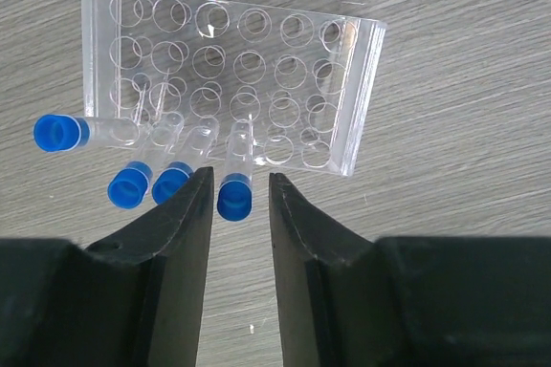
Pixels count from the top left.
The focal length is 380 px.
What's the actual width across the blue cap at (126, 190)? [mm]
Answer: 12 mm
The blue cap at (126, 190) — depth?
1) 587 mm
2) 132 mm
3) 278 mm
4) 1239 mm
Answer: 2
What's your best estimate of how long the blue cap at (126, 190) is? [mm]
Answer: 17 mm
